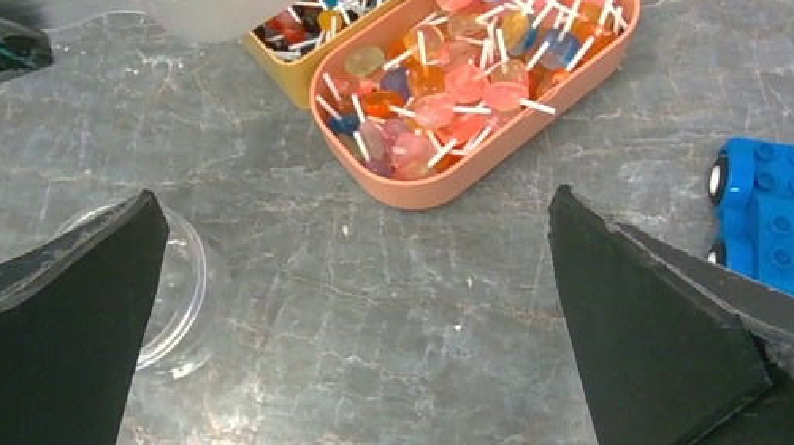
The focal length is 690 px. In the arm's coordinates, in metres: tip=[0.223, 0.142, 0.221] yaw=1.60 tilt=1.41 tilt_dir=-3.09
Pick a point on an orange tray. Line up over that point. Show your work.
Orange tray: at (409, 198)
Where the gripper would land: (426, 383)
Offset right in the image: about -0.002 m
Offset up in the image: about 0.086 m
Image right, in the arm's axes = (cos(yaw), sin(yaw)) = (cos(1.60), sin(1.60)) = (-0.029, 1.000)
Image up, in the arm's axes = (-sin(yaw), cos(yaw)) = (-1.000, -0.029)
Move = offset right * image right + offset up * image up = -0.002 * (-0.029, 1.000) + 0.086 * (-1.000, -0.029) = (-0.086, -0.004) m
Goal = tip + move = (0.223, 0.142) + (-0.086, -0.004) = (0.137, 0.138) m
Distance to move = sqrt((-0.086)^2 + (-0.004)^2) = 0.086 m
Lined up before the move (within 0.02 m)? 0.086 >= 0.02, so no
